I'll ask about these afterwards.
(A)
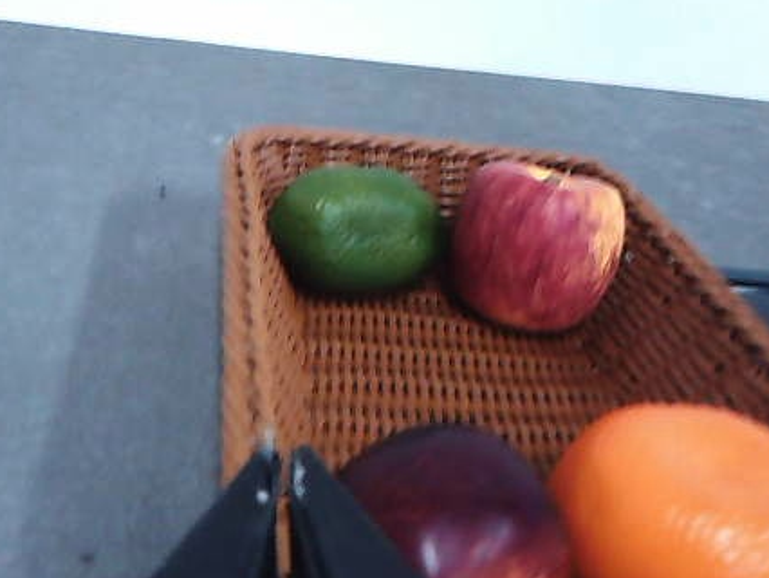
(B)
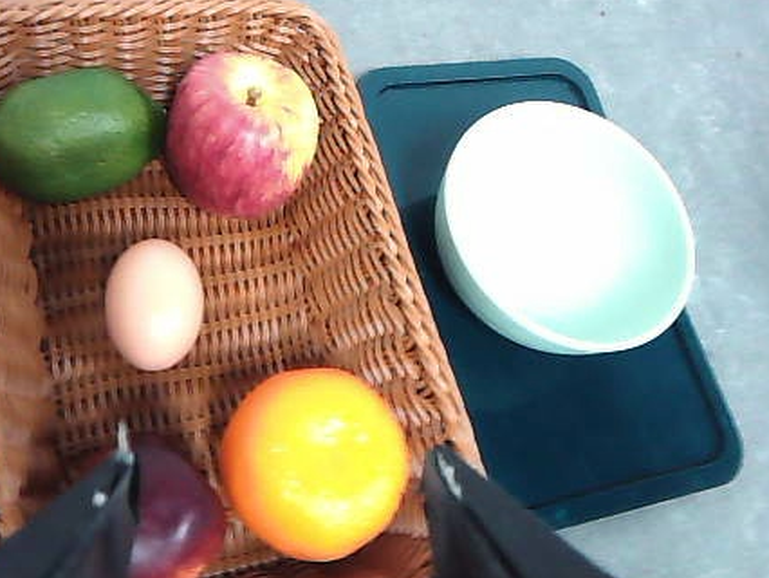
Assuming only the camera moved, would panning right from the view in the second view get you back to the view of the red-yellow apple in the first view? No
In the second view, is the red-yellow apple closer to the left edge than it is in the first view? Yes
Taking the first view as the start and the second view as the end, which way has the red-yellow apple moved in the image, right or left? Left
